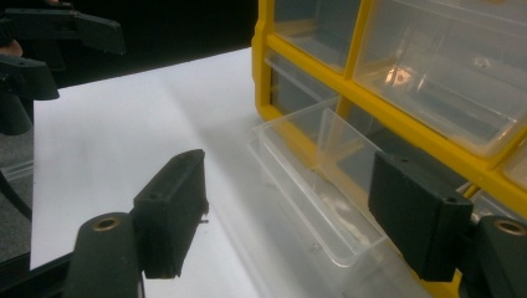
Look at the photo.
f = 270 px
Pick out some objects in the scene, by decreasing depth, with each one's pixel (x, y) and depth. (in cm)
1. clear plastic drawer: [321, 165], 27.3 cm
2. clear plastic drawer: [323, 29], 23.8 cm
3. yellow drawer cabinet: [448, 78], 16.3 cm
4. clear plastic drawer: [459, 68], 15.6 cm

